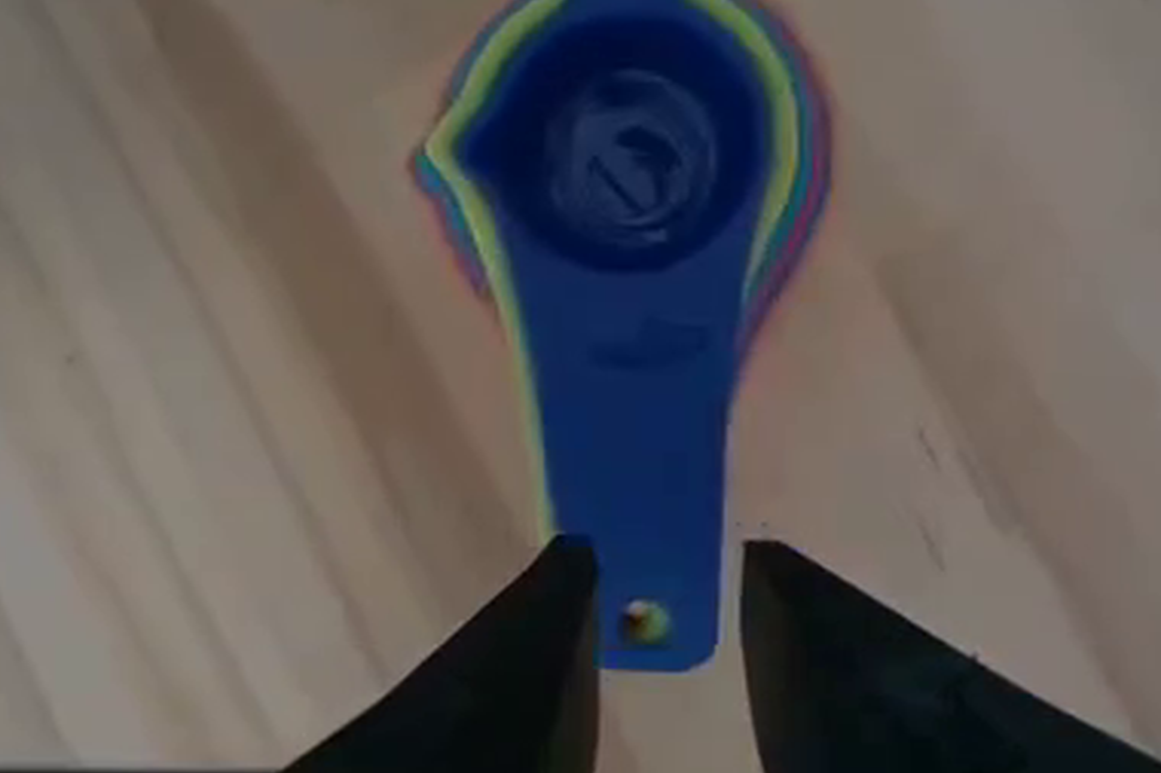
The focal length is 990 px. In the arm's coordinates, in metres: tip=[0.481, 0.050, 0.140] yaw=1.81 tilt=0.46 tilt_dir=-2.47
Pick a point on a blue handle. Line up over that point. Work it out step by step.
Blue handle: pixel (649, 621)
Going straight down, the gripper lands at: (757, 532)
Gap right in the image ≈ -0.018 m
Gap up in the image ≈ -0.014 m
Image right, in the arm's axes = (cos(yaw), sin(yaw)) = (cos(1.81), sin(1.81)) = (-0.237, 0.972)
Image up, in the arm's axes = (-sin(yaw), cos(yaw)) = (-0.972, -0.237)
Move = gap right · image right + gap up · image up = -0.018 · (-0.237, 0.972) + (-0.014) · (-0.972, -0.237) = (0.018, -0.014) m
Goal = tip + move = (0.481, 0.050) + (0.018, -0.014) = (0.499, 0.036) m
Length of the move = √(0.018² + (-0.014)²) = 0.023 m
Lined up before the move (within 0.02 m)? 0.023 ≥ 0.02, so no
